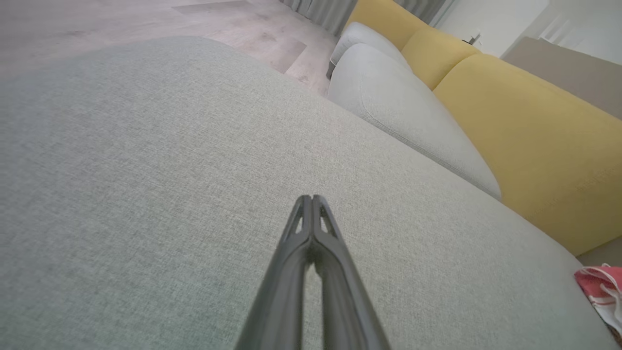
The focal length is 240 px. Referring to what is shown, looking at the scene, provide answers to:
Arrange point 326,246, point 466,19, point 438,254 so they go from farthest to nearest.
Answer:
point 466,19 > point 438,254 > point 326,246

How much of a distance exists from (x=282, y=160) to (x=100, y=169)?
136 millimetres

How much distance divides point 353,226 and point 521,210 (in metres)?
0.769

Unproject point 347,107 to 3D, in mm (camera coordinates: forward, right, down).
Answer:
(691, 108, -226)

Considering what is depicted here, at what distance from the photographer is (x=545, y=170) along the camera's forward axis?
67.4 centimetres

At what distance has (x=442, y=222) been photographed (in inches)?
11.27

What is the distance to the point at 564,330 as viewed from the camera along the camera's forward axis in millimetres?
268

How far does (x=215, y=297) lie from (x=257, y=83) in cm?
28.0

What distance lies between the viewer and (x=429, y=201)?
0.308 meters

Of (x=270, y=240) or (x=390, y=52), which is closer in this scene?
(x=270, y=240)

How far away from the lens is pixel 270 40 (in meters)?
1.691

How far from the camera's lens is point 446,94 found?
1347mm

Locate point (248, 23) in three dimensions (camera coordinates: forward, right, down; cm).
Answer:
(173.9, -46.5, -121.0)

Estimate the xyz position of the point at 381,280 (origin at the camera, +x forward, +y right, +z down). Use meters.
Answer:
(0.192, 0.058, 0.077)

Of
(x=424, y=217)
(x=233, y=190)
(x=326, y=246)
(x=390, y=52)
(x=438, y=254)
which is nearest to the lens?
(x=326, y=246)

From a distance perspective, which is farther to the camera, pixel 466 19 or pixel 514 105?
pixel 466 19

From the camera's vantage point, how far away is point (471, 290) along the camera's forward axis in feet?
0.763

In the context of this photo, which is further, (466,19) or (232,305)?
(466,19)

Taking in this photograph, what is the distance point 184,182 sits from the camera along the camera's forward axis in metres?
0.170

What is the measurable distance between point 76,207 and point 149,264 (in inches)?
2.15

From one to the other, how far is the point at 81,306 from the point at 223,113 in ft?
0.617

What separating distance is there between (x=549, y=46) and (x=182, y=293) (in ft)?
6.221

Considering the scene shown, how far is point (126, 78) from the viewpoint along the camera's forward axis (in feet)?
0.724
